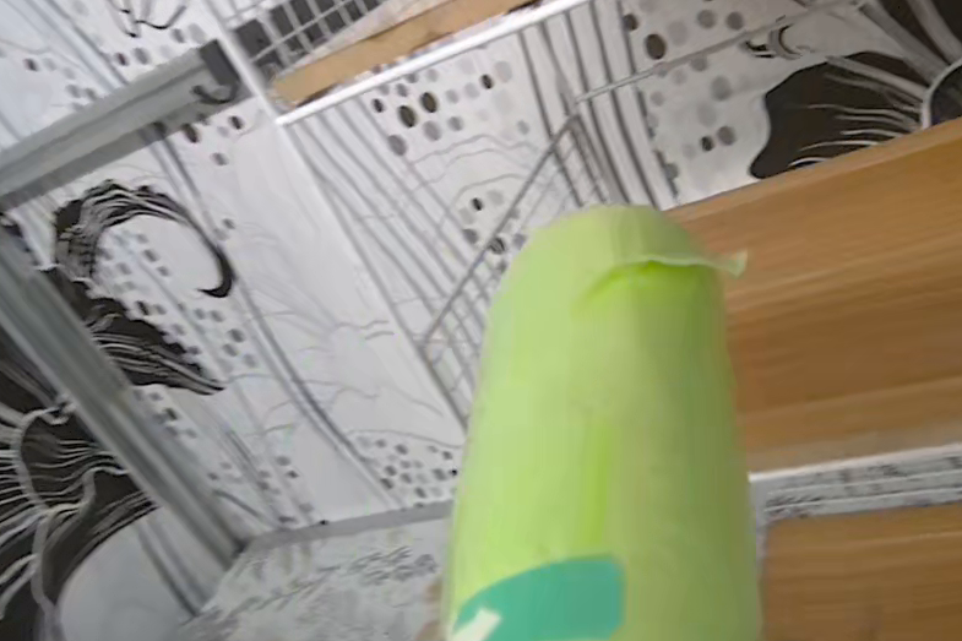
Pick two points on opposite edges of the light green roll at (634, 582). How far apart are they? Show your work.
Real span ~ 3.7 cm
Edge pixels: (447, 582), (755, 582)
Apparent span = 755 - 447 = 308 px
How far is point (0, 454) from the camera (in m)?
0.74
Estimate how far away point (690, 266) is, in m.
0.15
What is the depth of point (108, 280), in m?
0.76
